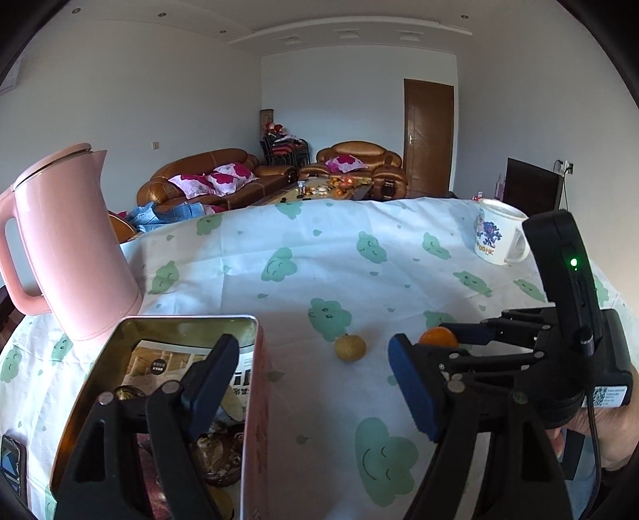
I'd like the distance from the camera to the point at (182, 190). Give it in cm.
around 205.7 centimeters
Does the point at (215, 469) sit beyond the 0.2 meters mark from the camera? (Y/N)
N
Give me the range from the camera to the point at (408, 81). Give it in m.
around 2.933 meters
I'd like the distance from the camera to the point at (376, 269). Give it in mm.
around 336 millimeters
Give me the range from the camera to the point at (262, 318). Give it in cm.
around 25.4 centimeters
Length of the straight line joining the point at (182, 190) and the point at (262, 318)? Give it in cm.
around 234.5 centimeters
